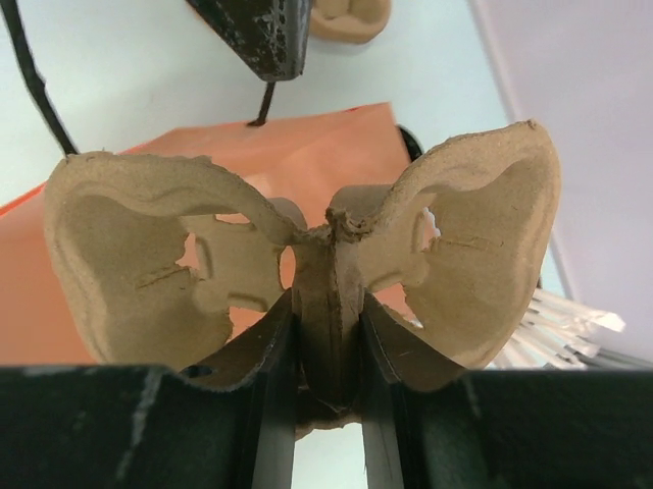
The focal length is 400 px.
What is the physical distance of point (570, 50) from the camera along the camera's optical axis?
0.503m

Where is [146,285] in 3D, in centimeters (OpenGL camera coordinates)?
(-7.4, -1.6, -16.0)

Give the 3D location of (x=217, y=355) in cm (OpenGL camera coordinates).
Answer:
(-2.4, -2.3, -8.4)

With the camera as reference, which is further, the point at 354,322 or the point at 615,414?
the point at 354,322

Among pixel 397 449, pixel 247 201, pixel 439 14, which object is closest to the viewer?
pixel 397 449

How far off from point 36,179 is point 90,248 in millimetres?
294

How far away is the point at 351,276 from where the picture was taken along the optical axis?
0.372ft

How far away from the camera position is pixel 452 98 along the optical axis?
1.797 ft

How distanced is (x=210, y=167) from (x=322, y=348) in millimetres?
59

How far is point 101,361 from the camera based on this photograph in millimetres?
151

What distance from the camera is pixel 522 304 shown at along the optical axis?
0.158 m

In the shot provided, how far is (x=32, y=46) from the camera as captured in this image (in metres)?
0.352

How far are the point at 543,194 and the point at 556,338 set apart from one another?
1.008 feet

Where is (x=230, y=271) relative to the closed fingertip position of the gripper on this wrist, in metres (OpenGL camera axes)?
(-0.042, 0.006, -0.023)

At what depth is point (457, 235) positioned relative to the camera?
0.541 ft

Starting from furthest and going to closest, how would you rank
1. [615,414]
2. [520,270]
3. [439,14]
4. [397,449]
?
[439,14] → [520,270] → [397,449] → [615,414]

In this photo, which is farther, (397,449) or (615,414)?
(397,449)

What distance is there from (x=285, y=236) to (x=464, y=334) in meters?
0.096

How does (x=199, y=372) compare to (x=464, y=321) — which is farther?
(x=464, y=321)

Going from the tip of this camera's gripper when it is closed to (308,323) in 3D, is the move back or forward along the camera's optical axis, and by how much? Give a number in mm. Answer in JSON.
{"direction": "back", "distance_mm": 35}

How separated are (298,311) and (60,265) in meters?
0.089

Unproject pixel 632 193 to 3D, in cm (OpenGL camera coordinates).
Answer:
(40.7, 7.3, -53.2)

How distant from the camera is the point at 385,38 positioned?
1.634 feet

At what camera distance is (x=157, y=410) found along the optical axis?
0.033 m

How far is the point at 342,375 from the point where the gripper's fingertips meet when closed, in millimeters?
41

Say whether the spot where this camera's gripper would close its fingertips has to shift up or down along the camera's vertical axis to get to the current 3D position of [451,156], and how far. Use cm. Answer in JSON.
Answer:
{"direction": "up", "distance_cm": 4.2}

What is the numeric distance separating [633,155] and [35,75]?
0.673 meters
